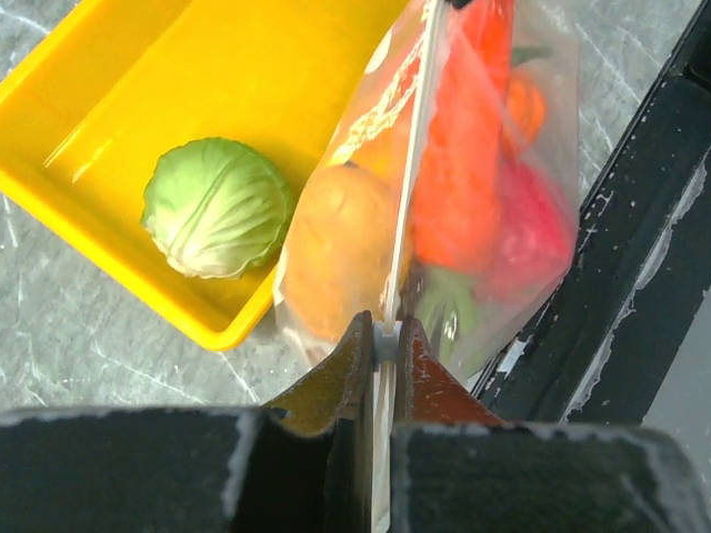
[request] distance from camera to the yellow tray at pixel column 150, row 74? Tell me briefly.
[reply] Close to 0.40m.
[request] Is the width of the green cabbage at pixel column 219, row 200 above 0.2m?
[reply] No.
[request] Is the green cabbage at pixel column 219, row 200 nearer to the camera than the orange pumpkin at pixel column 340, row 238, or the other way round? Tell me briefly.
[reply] The closer one is the orange pumpkin.
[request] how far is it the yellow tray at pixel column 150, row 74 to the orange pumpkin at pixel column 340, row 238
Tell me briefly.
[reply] roughly 0.33m
